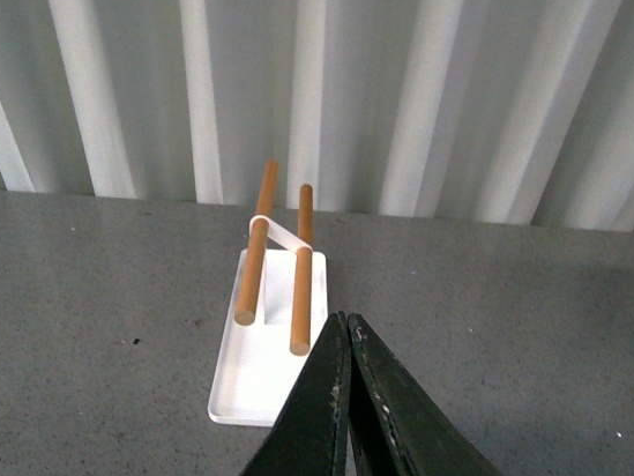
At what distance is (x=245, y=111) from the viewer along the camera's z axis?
63.0 centimetres

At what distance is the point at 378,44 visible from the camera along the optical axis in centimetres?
58.4

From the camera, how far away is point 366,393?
76mm

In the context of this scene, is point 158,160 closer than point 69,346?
No

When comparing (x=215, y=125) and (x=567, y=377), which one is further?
(x=215, y=125)

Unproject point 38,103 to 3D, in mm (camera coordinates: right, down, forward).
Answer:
(-396, -191, 633)

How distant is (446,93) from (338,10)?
172mm

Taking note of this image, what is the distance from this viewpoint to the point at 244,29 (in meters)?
0.568

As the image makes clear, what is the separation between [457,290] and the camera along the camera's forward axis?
1.885ft

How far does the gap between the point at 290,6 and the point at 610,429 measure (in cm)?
55.8

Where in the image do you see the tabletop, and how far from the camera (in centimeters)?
[66, 298], 50.4 centimeters

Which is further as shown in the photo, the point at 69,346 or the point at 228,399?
the point at 69,346

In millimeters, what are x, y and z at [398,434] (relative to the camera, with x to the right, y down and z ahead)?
(12, 28, 66)

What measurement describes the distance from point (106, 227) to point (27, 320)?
18.9 cm

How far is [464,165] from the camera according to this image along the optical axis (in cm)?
68.8

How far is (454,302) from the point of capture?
557 mm

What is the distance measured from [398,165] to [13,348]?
1.702 ft

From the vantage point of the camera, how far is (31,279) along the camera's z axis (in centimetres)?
52.7
